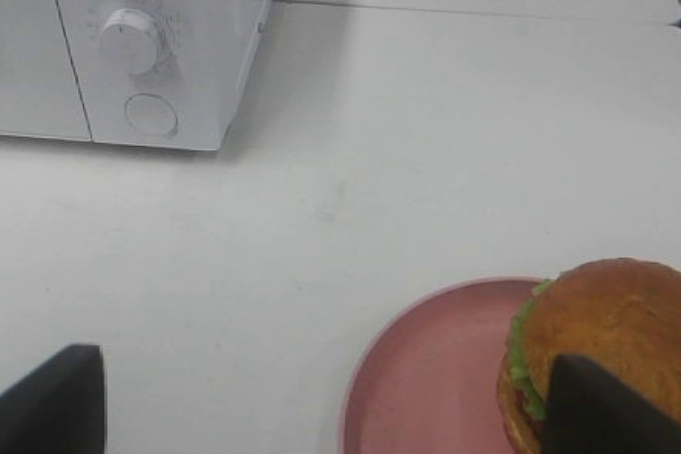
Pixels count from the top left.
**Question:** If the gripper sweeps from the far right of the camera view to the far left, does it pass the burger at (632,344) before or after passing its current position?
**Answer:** before

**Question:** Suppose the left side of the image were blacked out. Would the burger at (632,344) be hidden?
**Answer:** no

